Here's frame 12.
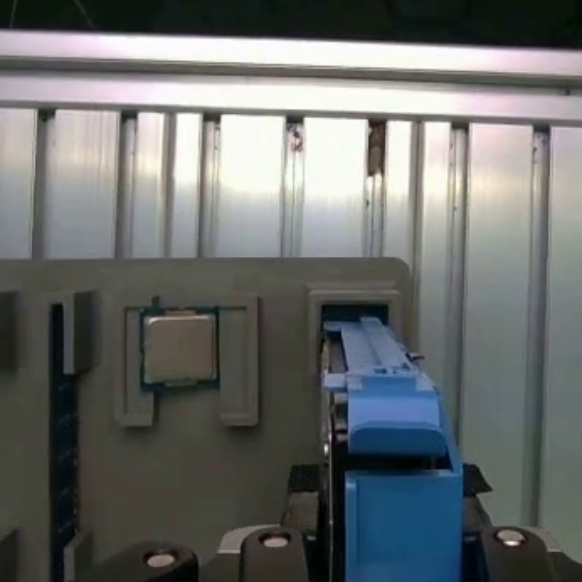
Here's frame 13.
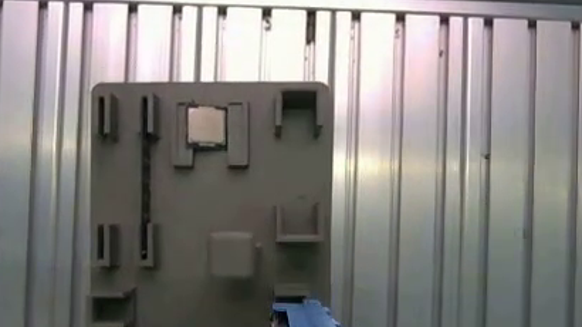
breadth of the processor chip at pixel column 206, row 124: 32 mm
